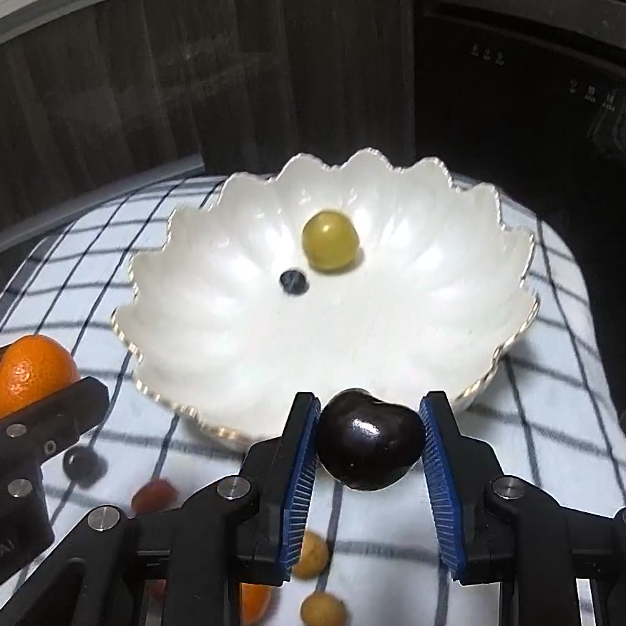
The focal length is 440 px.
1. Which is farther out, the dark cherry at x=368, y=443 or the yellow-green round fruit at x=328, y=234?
The yellow-green round fruit.
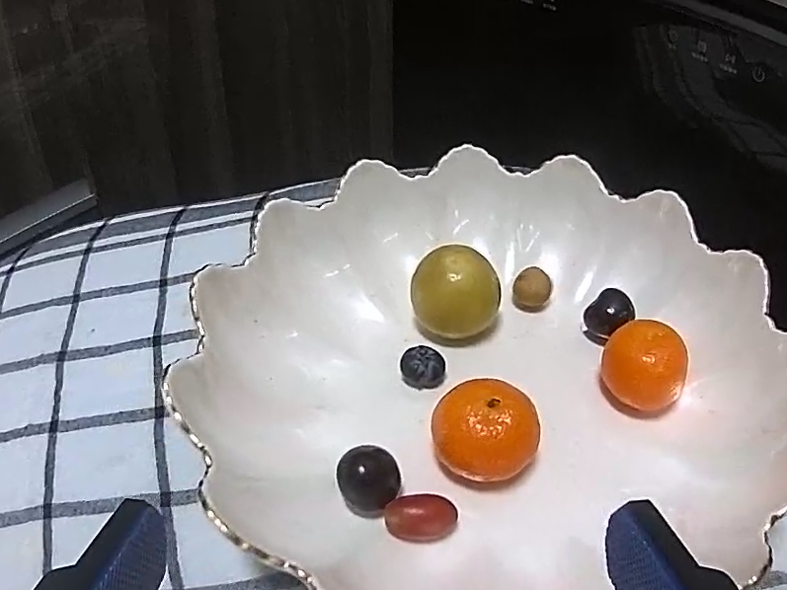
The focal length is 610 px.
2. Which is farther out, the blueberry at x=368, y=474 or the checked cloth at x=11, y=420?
The checked cloth.
